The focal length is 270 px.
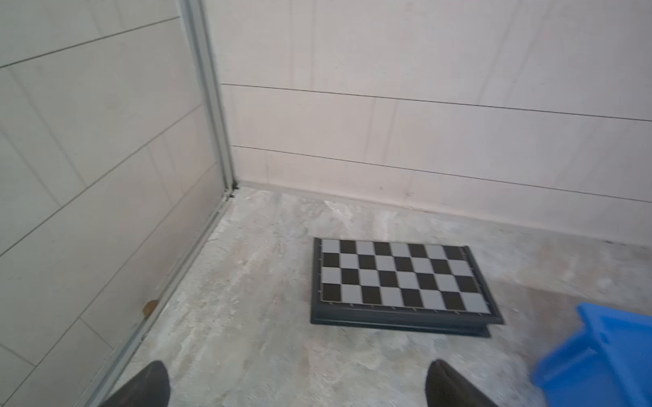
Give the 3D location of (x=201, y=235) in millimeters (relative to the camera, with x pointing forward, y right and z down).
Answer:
(497, -242, 59)

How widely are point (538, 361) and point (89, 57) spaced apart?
2.092ft

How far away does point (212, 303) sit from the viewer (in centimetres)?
38.7

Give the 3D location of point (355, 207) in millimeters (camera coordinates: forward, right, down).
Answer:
(564, 56, 10)

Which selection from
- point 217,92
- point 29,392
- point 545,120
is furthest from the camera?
point 217,92

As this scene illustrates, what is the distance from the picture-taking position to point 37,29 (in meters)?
0.235

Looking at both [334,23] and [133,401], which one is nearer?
[133,401]

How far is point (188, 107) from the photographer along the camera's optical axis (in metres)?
0.463

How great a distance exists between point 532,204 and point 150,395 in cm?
65.0

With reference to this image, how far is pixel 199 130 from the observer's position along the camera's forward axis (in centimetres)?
50.1

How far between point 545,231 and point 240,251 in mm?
565

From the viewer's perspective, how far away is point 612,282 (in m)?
0.466

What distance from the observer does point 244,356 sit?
0.338 metres

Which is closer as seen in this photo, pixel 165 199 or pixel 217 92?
pixel 165 199

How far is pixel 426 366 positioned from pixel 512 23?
1.434 ft

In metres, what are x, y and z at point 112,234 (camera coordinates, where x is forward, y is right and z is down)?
(0.339, -0.291, 0.039)

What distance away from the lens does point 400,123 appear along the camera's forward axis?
499mm

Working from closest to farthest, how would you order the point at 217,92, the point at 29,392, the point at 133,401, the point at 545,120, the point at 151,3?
the point at 133,401
the point at 29,392
the point at 151,3
the point at 545,120
the point at 217,92

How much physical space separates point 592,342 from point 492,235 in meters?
0.259

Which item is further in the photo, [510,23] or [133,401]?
[510,23]

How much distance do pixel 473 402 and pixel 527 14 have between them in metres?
0.475

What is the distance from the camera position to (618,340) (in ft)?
1.005

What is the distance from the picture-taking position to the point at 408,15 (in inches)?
15.89
